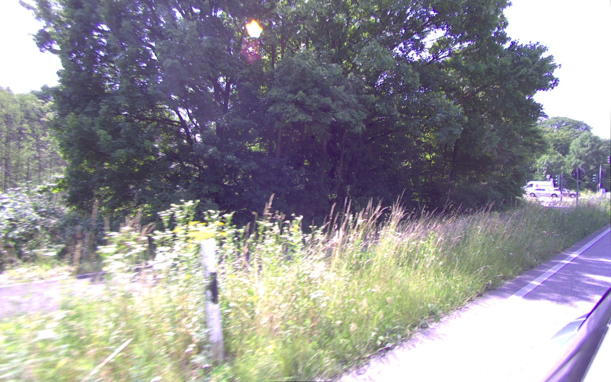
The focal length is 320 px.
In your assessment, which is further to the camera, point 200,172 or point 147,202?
point 200,172

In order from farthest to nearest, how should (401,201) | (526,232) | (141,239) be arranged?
(401,201), (141,239), (526,232)

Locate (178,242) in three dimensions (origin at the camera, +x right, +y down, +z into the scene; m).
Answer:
(-3.25, 1.39, 8.32)

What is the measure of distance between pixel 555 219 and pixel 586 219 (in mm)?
2939

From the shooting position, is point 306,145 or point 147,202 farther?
point 306,145

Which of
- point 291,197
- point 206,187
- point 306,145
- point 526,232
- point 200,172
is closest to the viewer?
point 526,232

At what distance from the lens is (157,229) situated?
323 inches

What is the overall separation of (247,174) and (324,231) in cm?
344

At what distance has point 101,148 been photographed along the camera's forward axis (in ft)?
26.4

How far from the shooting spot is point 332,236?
1054 centimetres

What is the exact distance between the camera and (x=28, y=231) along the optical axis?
7.10 metres

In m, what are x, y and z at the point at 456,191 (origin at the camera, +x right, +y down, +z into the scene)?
(9.52, 0.24, 19.43)

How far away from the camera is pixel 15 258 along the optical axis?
659 centimetres

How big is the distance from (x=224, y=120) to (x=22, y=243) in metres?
5.43

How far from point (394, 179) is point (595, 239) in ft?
32.7

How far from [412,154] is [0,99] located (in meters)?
39.5

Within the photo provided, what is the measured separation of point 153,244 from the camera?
8.16m

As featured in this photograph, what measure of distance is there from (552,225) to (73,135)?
13.7m

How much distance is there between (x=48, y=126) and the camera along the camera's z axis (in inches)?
361

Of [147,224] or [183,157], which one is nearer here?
[147,224]

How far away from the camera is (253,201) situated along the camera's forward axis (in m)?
10.1

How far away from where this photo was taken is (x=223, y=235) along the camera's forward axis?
994cm

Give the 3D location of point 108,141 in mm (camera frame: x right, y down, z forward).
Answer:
(-4853, -1112, 7928)
